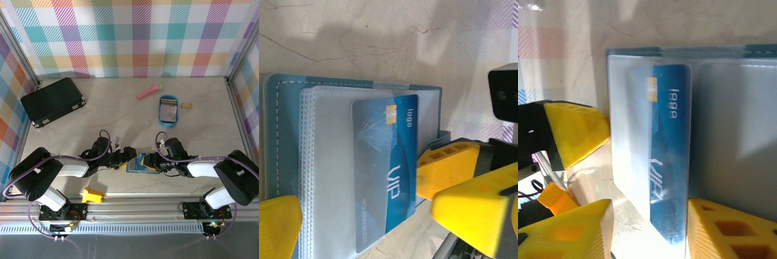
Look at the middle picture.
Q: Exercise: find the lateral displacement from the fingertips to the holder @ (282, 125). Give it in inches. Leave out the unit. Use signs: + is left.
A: 1.8
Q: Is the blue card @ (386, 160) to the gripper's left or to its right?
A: left
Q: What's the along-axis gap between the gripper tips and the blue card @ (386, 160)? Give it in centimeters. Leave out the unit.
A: 4.4
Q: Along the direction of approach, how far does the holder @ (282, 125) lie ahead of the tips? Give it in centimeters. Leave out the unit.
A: 1.0
